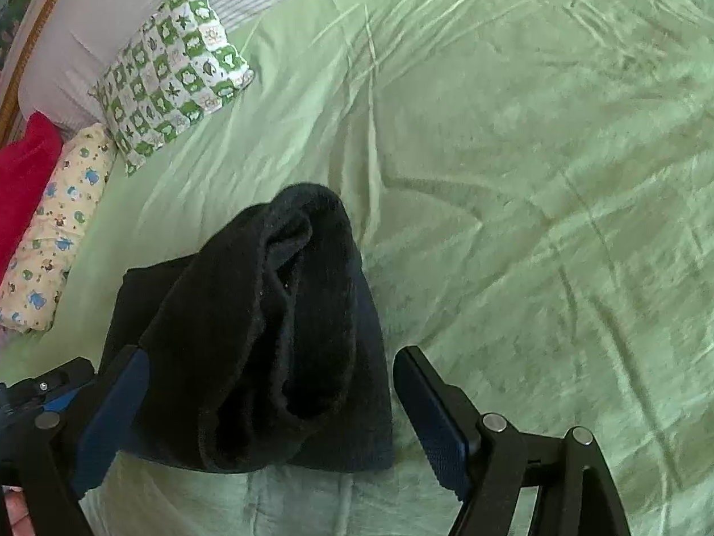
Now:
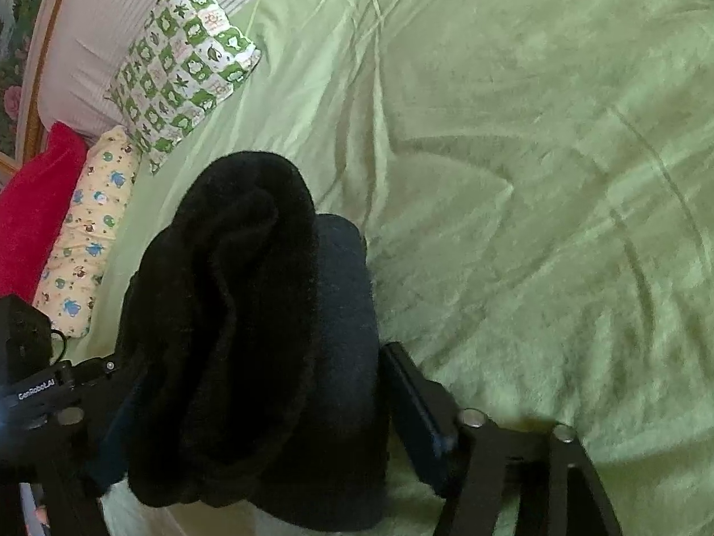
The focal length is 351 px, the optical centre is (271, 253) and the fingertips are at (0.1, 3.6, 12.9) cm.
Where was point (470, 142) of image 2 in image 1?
[450, 186]
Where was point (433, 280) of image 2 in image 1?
[420, 287]
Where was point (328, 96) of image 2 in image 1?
[320, 126]
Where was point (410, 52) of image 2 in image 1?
[403, 101]
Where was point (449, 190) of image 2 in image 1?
[433, 221]
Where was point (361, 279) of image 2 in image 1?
[365, 285]
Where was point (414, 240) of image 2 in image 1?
[403, 257]
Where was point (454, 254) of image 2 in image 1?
[436, 268]
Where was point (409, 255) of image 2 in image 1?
[399, 267]
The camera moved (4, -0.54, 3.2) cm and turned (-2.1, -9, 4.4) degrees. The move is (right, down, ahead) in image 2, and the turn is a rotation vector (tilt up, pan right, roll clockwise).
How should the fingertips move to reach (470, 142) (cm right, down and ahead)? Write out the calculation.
Match in image 1: (450, 186)
Lens distortion: significant, but it mostly cancels in the depth
With the camera's turn undone = (450, 186) rotated by (2.1, 9, -4.4) degrees = (521, 148)
Parallax in x = 521 - 470 = 51 px
Pixels from centre = 521 - 271 = 250 px
Depth = (focal length * move right - pixels from centre * move ahead) / parallax = (351 * 4 - 250 * 3.2) / 51 = (1404 - 800) / 51 = 604 / 51 = 11.8 cm
Right of the camera ≈ 7.9 cm
Down from the camera ≈ -4.4 cm
From the fingertips = (right, down, depth) - fingertips = (7.9, -4.4, 11.8) - (0.1, 3.6, 12.9) = (7.8, -8.0, -1.1) cm
Between the fingers? no
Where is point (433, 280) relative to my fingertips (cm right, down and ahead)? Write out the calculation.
Match in image 1: (420, 287)
Lens distortion: small
With the camera's turn undone = (420, 287) rotated by (2.1, 9, -4.4) degrees = (492, 262)
Parallax in x = 492 - 433 = 59 px
Pixels from centre = 492 - 271 = 221 px
Depth = (focal length * move right - pixels from centre * move ahead) / parallax = (351 * 4 - 221 * 3.2) / 59 = (1404 - 707.2) / 59 = 696.8 / 59 = 11.8 cm
Right of the camera ≈ 6.0 cm
Down from the camera ≈ 1.0 cm
From the fingertips = (right, down, depth) - fingertips = (6.0, 1.0, 11.8) - (0.1, 3.6, 12.9) = (5.9, -2.6, -1.1) cm
Between the fingers? no
